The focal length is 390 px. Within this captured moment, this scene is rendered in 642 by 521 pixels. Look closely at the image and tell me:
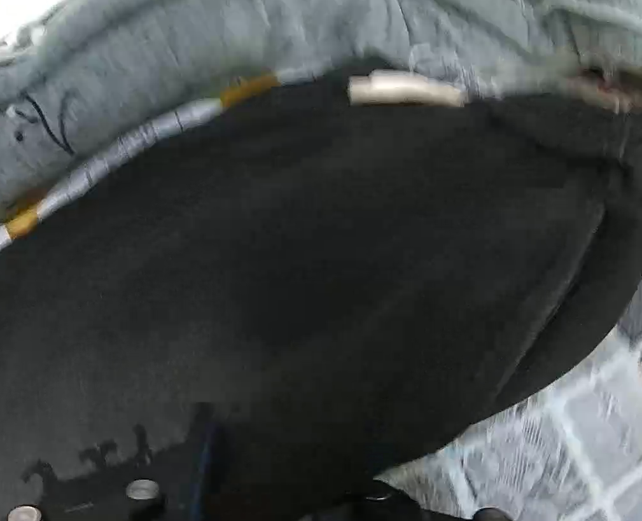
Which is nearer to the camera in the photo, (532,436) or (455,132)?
(532,436)

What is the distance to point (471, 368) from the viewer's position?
118 millimetres

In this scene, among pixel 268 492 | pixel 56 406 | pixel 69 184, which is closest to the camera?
pixel 268 492

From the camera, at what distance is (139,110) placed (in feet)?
0.96

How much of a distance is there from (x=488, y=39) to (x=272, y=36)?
181 mm

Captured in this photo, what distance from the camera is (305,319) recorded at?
0.441ft

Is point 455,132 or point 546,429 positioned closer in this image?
point 546,429

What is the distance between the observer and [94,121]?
27.7cm

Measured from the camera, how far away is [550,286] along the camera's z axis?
0.13 metres

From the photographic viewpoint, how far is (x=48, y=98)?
25.0cm

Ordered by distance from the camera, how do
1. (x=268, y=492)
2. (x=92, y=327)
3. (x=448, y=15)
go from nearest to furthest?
(x=268, y=492)
(x=92, y=327)
(x=448, y=15)

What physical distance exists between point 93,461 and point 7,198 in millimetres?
304

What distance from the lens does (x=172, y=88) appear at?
0.29m

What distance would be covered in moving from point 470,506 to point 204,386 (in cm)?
9.5

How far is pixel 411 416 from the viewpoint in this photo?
0.11m

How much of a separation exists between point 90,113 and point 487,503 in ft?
1.16

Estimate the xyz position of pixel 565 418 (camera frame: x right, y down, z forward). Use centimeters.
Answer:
(8.3, 4.7, 10.4)

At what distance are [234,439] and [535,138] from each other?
6.55 inches

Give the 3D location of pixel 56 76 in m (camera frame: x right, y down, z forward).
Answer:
(-0.207, -0.164, 0.247)

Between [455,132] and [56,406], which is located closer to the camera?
[56,406]

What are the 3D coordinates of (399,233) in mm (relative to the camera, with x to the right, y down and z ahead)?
(30, -11, 149)

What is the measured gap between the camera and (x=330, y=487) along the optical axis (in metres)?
0.11

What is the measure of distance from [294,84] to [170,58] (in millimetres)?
101
